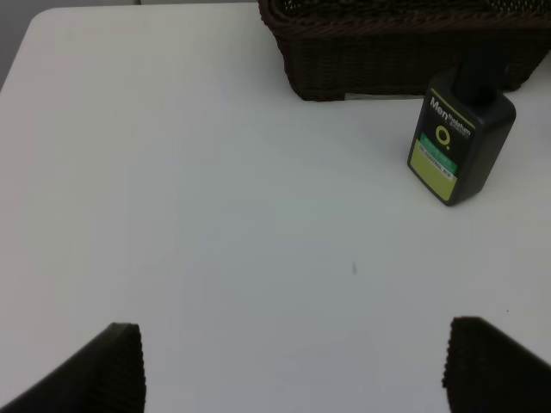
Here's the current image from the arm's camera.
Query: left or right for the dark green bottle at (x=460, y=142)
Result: Right, judging by the image.
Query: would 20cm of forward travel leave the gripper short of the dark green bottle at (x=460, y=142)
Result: Yes
